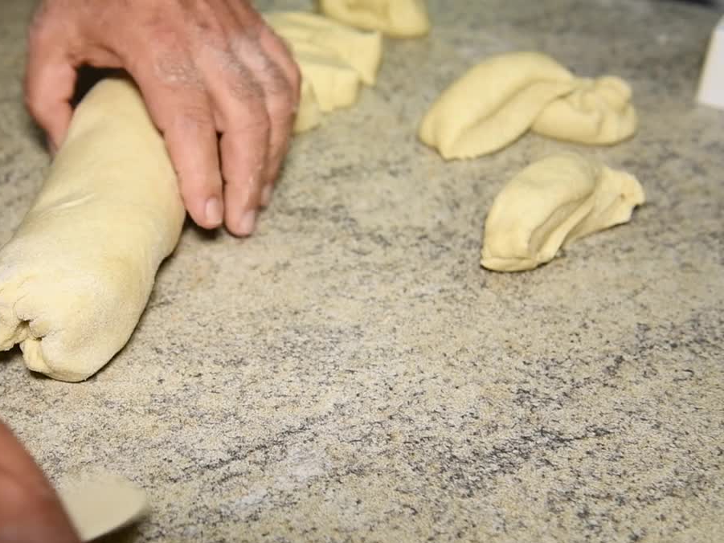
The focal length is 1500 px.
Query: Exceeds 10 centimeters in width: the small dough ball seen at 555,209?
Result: Nope.
